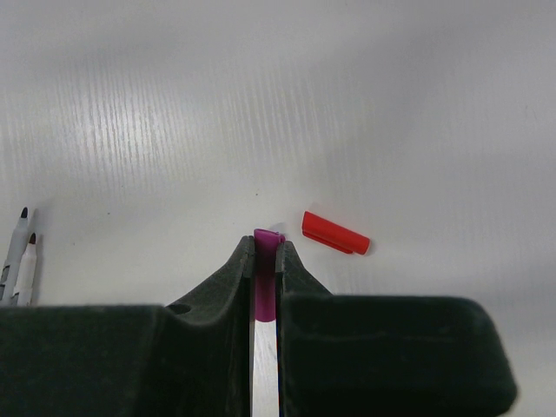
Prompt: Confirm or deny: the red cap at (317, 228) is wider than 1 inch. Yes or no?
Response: No

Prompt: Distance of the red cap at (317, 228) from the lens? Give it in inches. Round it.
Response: Maybe 8 inches.

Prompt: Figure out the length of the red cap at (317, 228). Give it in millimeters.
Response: It's about 41 millimeters long.

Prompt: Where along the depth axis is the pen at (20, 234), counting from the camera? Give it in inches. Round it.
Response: Depth: 9 inches.

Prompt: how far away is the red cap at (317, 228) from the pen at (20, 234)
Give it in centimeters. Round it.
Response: I get 20 centimeters.

